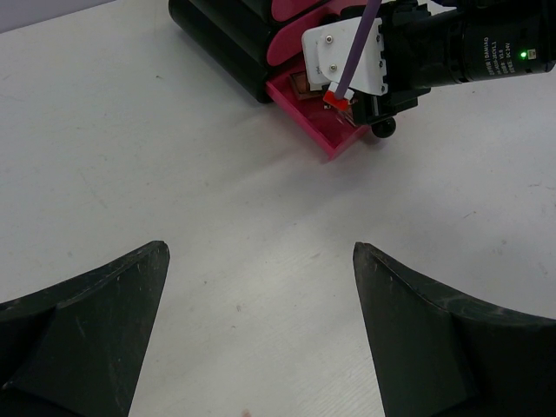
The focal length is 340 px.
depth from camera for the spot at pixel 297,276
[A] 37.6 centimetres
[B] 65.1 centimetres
A
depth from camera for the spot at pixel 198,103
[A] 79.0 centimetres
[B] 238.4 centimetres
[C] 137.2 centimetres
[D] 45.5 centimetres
D
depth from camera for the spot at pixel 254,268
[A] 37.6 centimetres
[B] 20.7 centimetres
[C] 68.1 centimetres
A
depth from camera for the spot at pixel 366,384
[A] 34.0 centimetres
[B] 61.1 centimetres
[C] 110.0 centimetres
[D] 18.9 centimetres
A
